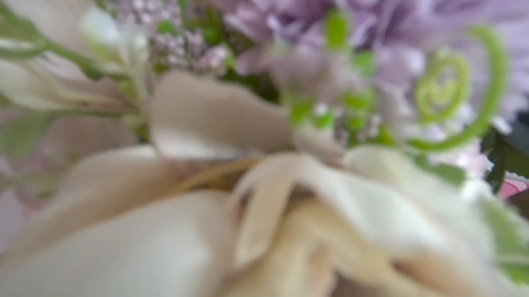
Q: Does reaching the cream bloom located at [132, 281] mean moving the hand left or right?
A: Left, as far as I can tell.
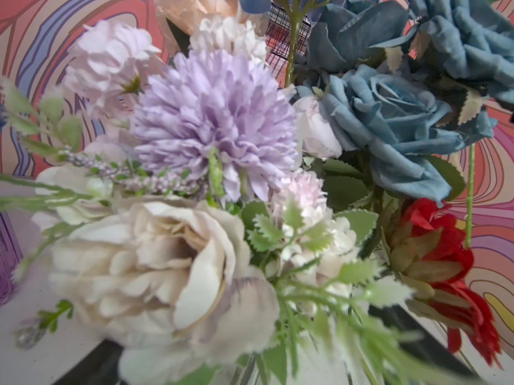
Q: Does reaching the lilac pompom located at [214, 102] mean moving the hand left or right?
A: Left, as far as I can tell.
